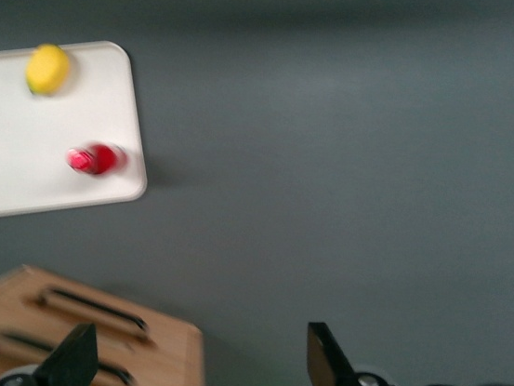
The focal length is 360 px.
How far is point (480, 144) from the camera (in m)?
0.67
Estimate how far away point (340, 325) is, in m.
0.69
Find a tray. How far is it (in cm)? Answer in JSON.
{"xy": [31, 139], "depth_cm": 61.4}
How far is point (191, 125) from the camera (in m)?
0.63
